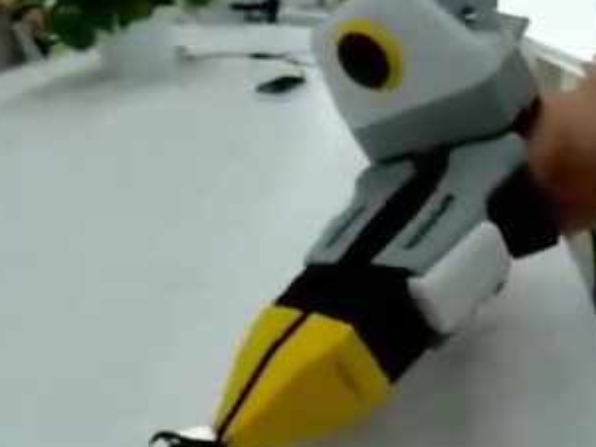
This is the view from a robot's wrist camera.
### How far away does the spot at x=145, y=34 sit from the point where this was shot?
~64.9 centimetres

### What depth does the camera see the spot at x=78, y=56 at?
~102.6 centimetres

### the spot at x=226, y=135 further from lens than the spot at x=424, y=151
Yes

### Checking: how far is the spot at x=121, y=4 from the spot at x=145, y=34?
~7.6 centimetres

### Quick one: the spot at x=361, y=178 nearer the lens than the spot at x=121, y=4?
Yes

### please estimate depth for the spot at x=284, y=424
~10.6 centimetres

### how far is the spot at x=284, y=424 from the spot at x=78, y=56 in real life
~122.8 centimetres

